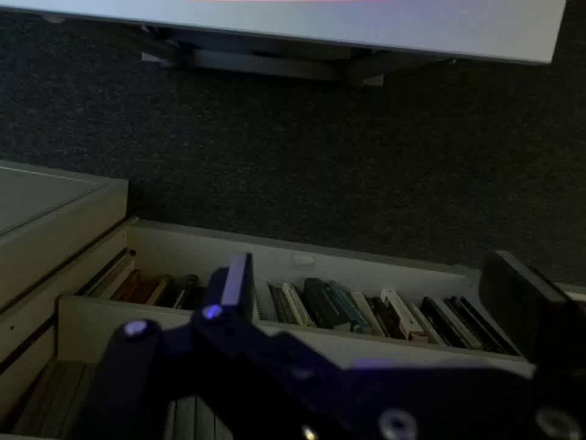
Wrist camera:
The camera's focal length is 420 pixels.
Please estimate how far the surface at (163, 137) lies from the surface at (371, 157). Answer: 577 millimeters
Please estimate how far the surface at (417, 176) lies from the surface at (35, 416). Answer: 1035 millimeters
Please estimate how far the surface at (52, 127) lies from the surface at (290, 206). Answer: 683 millimeters
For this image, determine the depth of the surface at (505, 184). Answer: 1213 millimeters
